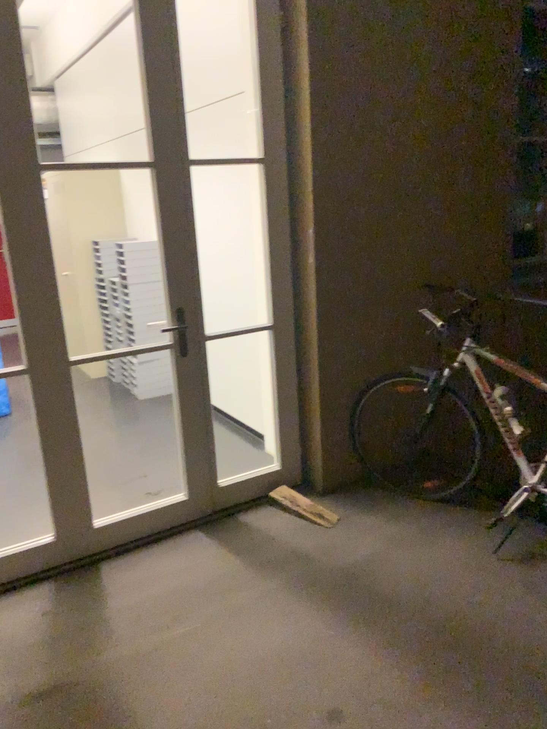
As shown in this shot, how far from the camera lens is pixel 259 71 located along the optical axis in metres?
2.84

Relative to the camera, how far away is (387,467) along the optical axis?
131 inches

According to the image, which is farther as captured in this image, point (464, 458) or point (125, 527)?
point (464, 458)

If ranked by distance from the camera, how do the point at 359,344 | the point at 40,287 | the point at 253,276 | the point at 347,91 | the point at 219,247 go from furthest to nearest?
the point at 219,247, the point at 253,276, the point at 359,344, the point at 347,91, the point at 40,287

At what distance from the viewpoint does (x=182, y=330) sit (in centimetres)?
280

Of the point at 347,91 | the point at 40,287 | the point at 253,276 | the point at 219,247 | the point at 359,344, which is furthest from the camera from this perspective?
the point at 219,247

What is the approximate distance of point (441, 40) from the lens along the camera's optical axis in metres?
3.05

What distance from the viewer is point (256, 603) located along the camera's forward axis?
2.37 metres

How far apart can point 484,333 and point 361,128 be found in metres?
1.39

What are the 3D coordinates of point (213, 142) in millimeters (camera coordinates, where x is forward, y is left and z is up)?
(3912, 377, 1379)

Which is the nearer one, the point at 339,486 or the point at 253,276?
the point at 339,486

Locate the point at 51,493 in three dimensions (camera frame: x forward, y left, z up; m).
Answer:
(2.62, 0.95, -0.59)

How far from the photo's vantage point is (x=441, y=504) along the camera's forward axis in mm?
3006

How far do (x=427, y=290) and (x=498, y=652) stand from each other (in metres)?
1.87

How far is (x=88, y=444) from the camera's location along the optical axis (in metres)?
3.69

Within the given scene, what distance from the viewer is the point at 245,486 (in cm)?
314

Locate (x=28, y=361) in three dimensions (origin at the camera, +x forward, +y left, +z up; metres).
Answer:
(2.46, 0.99, -0.02)

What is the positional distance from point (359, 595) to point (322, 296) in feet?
4.48

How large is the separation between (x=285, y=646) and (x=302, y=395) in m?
1.29

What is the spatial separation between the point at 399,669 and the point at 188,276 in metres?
1.78

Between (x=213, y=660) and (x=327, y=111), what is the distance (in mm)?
2319

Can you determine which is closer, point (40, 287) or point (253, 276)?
point (40, 287)

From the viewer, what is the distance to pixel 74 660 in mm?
2135
